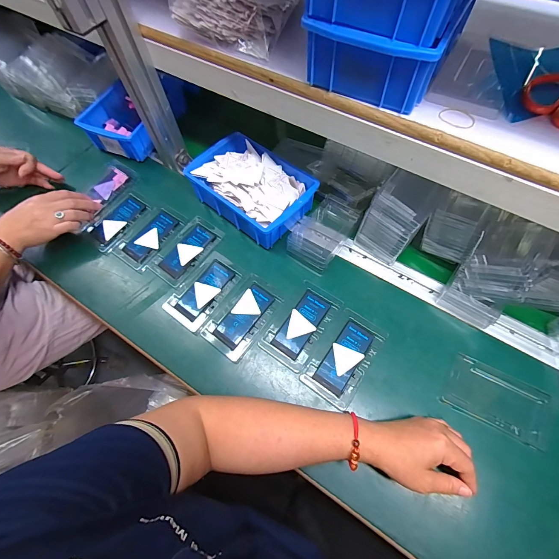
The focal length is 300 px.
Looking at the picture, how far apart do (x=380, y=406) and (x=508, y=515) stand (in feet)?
0.59

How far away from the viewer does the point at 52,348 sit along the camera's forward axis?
0.69 metres

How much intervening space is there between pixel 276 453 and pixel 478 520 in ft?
0.83

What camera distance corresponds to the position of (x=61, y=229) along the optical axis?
502mm

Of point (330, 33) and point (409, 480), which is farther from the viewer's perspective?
point (409, 480)

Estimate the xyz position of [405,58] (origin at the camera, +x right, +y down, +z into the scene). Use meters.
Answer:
(0.111, -0.196, 0.273)

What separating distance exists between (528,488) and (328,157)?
557mm

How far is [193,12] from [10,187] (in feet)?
1.61

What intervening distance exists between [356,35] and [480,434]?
1.554 feet

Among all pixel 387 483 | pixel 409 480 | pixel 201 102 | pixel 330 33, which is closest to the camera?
pixel 330 33

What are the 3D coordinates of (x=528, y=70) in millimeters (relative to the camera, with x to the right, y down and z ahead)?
(253, -212, 312)

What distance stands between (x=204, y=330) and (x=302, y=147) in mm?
377

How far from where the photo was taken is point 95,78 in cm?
64.0

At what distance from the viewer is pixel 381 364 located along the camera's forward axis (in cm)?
42.6

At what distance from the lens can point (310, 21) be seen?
0.29 m

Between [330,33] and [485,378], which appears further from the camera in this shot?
[485,378]

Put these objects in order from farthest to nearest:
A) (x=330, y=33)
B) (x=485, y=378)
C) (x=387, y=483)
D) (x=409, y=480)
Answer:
(x=485, y=378) → (x=387, y=483) → (x=409, y=480) → (x=330, y=33)

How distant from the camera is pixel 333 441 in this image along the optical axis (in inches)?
13.52

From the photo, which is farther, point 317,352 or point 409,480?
point 317,352

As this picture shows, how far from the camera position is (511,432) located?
1.261 ft

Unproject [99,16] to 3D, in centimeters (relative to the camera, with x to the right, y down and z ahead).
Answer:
(-22.1, -32.2, 37.3)

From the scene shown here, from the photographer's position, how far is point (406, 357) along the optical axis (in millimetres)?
432

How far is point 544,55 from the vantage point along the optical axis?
13.73 inches
